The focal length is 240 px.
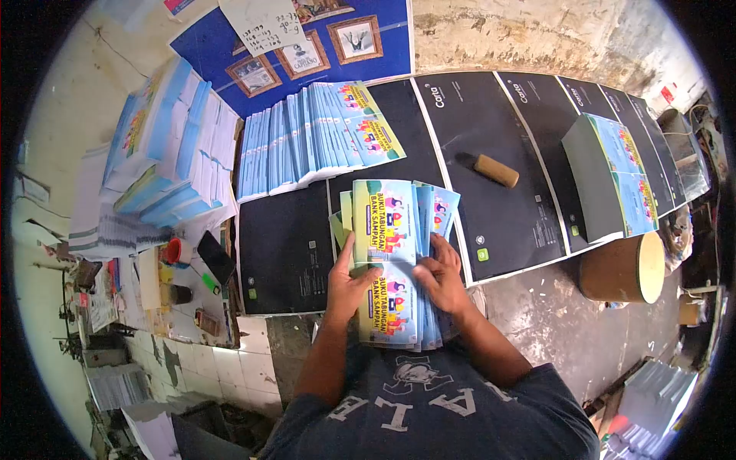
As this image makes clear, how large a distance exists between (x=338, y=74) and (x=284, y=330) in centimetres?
139.0

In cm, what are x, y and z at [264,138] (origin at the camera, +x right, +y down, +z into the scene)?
(-32.4, -27.7, 60.7)

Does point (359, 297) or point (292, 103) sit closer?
point (359, 297)

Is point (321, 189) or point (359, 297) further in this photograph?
point (321, 189)

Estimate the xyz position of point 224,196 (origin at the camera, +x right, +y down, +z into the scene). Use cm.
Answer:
(-40.8, -9.8, 54.8)

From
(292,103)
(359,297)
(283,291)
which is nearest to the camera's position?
(359,297)

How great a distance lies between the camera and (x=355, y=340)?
42.3 cm

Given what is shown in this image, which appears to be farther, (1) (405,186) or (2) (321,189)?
(2) (321,189)

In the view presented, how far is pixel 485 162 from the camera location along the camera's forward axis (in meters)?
0.48

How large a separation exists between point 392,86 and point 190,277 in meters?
0.83

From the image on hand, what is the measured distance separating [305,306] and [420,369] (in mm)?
299

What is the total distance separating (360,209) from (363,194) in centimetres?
2.8

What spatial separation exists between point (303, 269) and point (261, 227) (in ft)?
0.56

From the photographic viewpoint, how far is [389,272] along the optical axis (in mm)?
417

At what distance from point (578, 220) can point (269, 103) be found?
981 millimetres

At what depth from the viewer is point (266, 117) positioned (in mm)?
627

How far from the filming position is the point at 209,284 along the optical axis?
51.9 centimetres

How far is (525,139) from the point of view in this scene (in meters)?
0.51

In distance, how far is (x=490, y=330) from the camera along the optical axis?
36.6 cm

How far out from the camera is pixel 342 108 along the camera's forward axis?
1.837ft

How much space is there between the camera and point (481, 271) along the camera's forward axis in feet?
1.55

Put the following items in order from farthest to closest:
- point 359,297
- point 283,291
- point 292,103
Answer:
point 292,103 > point 283,291 > point 359,297

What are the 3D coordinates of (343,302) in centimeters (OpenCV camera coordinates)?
(-5.3, 12.2, 39.9)
